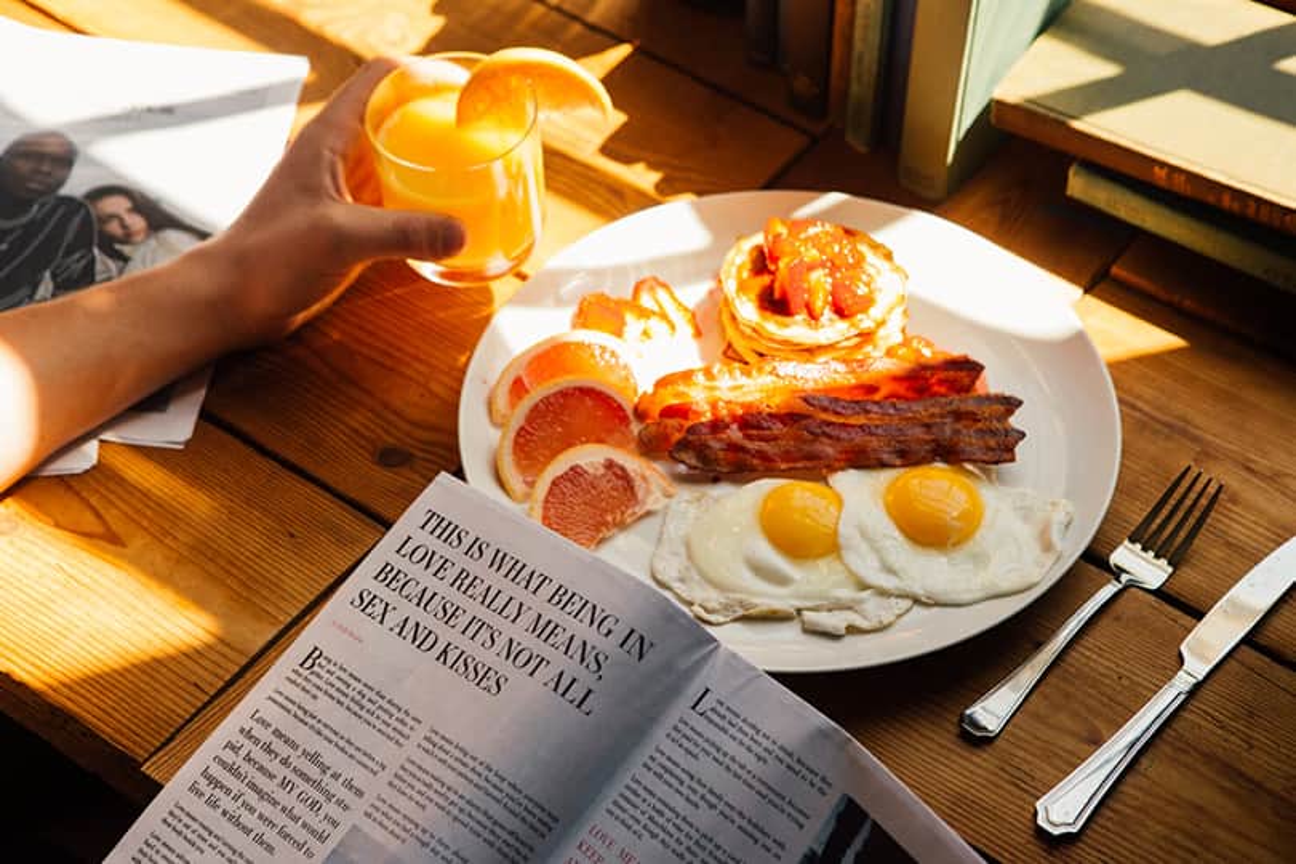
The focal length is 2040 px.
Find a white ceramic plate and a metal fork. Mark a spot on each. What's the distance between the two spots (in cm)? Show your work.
White ceramic plate: at (940, 312), depth ≈ 95.6 cm
Metal fork: at (1128, 568), depth ≈ 87.4 cm
Difference in the image plane ≈ 13.4 cm
Depth difference = 95.6 - 87.4 = 8.2 cm
Total distance = sqrt(difference in the image plane^2 + depth difference^2) = sqrt(13.4^2 + 8.2^2) = 15.7 cm
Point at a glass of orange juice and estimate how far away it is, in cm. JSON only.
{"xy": [460, 165], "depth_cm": 95.7}
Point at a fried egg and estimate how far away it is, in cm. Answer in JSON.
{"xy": [767, 557], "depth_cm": 85.6}
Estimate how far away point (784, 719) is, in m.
0.783
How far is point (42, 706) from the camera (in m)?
0.868
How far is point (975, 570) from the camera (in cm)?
85.3
